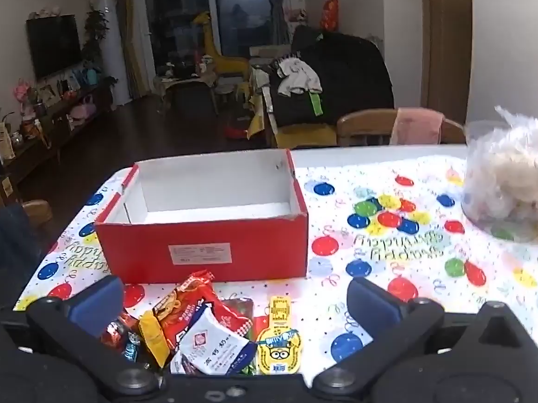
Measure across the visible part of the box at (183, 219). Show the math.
True size ≈ 27.8 cm
Endpoints: (95, 226), (307, 211)
Apparent size = √((307 - 95)² + (226 - 211)²) = 213 px
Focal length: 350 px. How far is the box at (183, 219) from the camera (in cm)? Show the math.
Distance from the camera = focal length × true size / apparent size = 350 × 27.8 / 213 = 45.7 cm
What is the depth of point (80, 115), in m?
3.647
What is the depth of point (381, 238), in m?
0.520
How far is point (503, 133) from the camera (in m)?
0.458
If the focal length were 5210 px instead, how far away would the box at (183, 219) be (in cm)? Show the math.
Distance from the camera = focal length × true size / apparent size = 5210 × 27.8 / 213 = 680.0 cm
